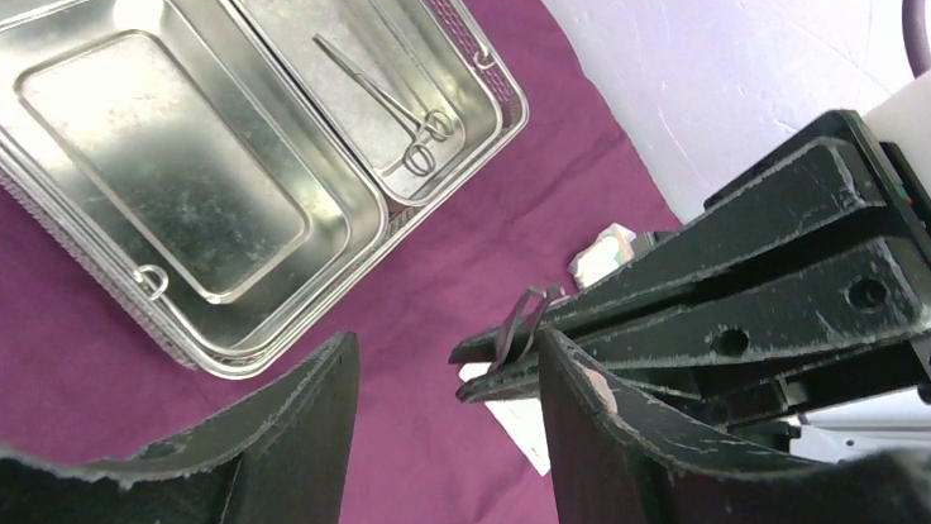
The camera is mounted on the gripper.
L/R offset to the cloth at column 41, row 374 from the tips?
22 cm left.
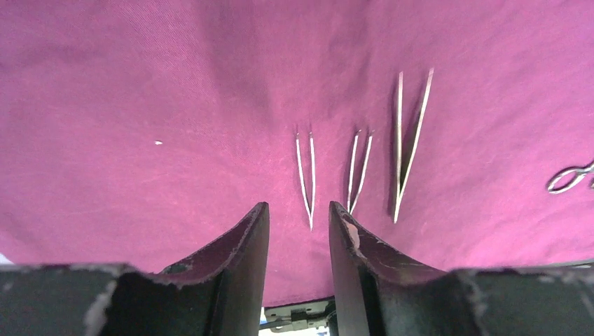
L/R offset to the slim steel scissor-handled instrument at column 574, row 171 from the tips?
22 cm right.
